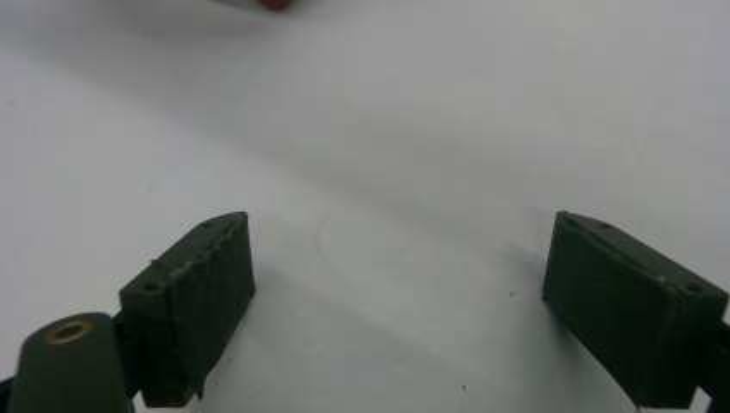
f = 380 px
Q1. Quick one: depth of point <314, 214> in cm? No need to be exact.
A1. I'd estimate 11 centimeters.

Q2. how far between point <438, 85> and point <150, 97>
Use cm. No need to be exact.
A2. Roughly 11 centimeters.

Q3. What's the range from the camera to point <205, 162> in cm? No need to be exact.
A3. Close to 12 centimeters.

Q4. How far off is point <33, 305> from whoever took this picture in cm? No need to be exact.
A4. The depth is 10 centimeters.

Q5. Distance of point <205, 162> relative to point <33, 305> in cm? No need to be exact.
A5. Just about 6 centimeters.

